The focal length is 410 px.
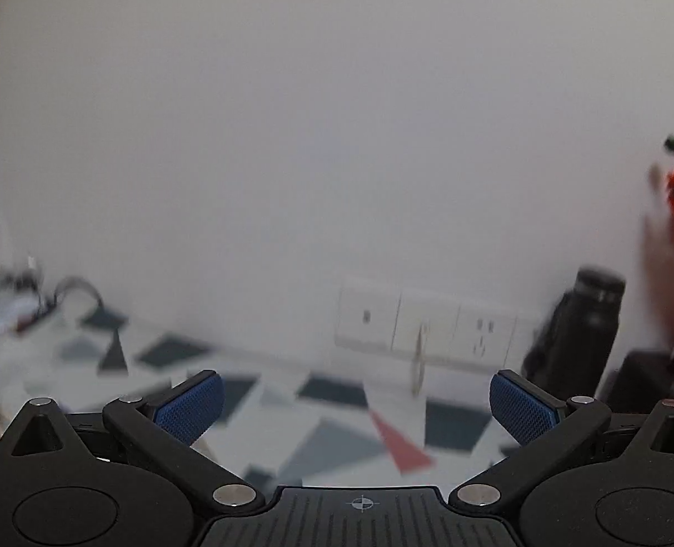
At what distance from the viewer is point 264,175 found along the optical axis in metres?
0.590

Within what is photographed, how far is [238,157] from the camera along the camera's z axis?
590mm

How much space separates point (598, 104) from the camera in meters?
0.468

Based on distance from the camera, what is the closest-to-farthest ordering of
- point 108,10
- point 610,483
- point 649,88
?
point 610,483 < point 649,88 < point 108,10

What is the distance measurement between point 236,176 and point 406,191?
250 mm

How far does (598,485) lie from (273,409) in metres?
0.523

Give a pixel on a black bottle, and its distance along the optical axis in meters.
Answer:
(591,326), 0.436 meters

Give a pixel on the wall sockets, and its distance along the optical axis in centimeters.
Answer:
(427, 326), 58.8 centimeters

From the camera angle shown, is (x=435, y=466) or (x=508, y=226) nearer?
(x=435, y=466)

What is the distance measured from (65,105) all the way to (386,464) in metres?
0.822

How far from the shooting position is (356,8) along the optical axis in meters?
0.507

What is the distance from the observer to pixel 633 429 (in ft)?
0.231

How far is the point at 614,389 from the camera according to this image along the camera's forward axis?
1.609ft

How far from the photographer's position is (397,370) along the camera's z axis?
612 mm

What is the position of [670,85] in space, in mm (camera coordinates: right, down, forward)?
(502, -288, 429)

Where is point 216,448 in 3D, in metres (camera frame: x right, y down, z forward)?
(-0.142, 0.203, 0.441)

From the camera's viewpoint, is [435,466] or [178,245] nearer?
[435,466]

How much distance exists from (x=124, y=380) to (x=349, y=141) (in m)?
0.467

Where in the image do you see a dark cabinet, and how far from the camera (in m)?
(655,376), 0.408 m

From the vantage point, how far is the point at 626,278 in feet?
1.665
